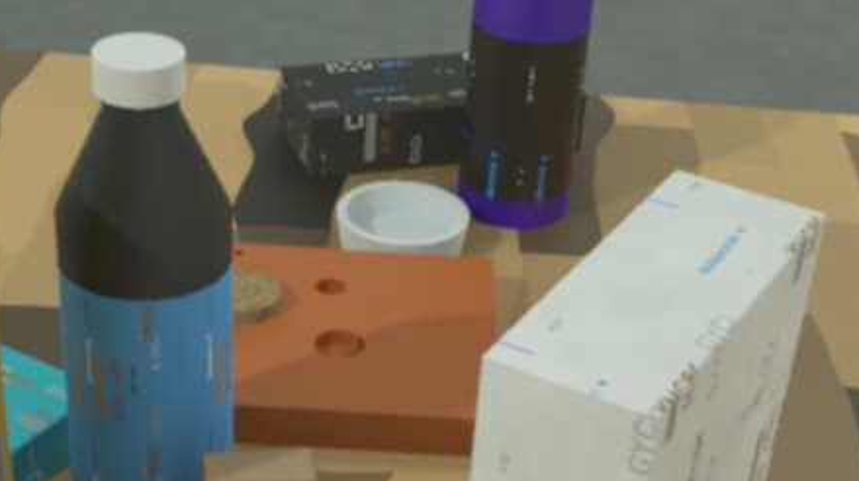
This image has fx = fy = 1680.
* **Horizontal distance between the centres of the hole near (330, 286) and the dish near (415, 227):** 8.3 cm
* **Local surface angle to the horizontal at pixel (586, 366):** 0 degrees
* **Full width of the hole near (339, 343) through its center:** 2.2 cm
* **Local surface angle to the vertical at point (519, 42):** 1 degree
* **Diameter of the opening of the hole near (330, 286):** 1.4 cm
